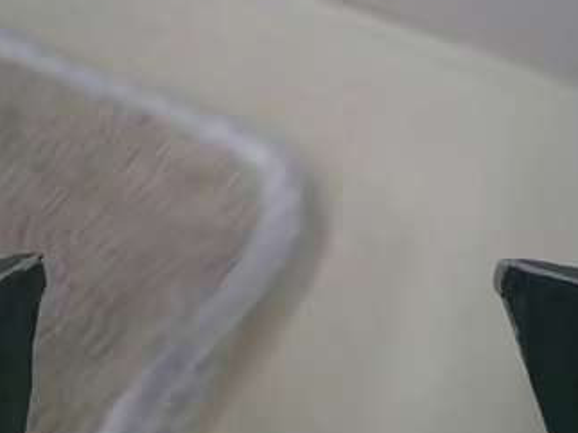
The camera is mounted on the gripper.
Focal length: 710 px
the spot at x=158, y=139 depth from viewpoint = 18.6 cm
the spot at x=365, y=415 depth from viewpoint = 15.8 cm
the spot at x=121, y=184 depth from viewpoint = 17.5 cm
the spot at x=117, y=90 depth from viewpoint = 19.4 cm
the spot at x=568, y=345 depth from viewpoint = 8.9 cm
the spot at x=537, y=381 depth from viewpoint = 9.7 cm
